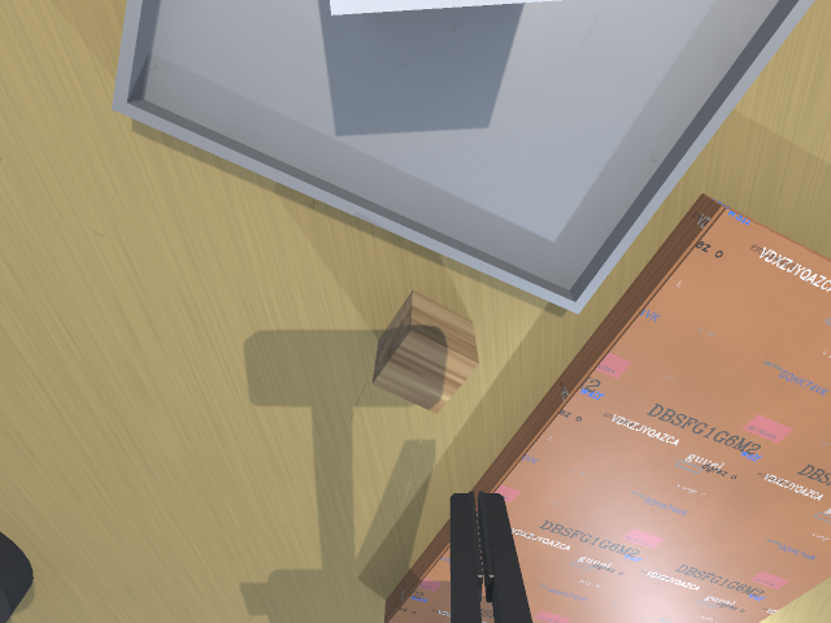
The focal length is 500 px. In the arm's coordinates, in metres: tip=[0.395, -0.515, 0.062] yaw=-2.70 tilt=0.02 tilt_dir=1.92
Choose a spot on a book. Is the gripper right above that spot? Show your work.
Book: pixel (674, 445)
Spot straight below the gripper: (462, 375)
Offset right in the image ≈ 0.080 m
Offset up in the image ≈ -0.044 m
Image right, in the arm's axes = (cos(yaw), sin(yaw)) = (cos(-2.70), sin(-2.70)) = (-0.904, -0.427)
Image up, in the arm's axes = (-sin(yaw), cos(yaw)) = (0.427, -0.904)
Move = offset right · image right + offset up · image up = 0.080 · (-0.904, -0.427) + (-0.044) · (0.427, -0.904) = (-0.091, 0.006) m
New position = tip + move = (0.395, -0.515) + (-0.091, 0.006) = (0.304, -0.509) m
Length of the move = √((-0.091)² + 0.006²) = 0.091 m
Lined up (within 0.02 m)? 0.091 ≥ 0.02, so no
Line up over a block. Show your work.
Block: pixel (425, 353)
Spot straight below the gripper: (462, 375)
Offset right in the image ≈ -0.011 m
Offset up in the image ≈ 0.009 m
Image right, in the arm's axes = (cos(yaw), sin(yaw)) = (cos(-2.70), sin(-2.70)) = (-0.904, -0.427)
Image up, in the arm's axes = (-sin(yaw), cos(yaw)) = (0.427, -0.904)
Move = offset right · image right + offset up · image up = -0.011 · (-0.904, -0.427) + 0.009 · (0.427, -0.904) = (0.014, -0.003) m
New position = tip + move = (0.395, -0.515) + (0.014, -0.003) = (0.409, -0.518) m
Length of the move = √(0.014² + (-0.003)²) = 0.014 m
Already lined up (within 0.02 m)? 0.014 < 0.02, so yes
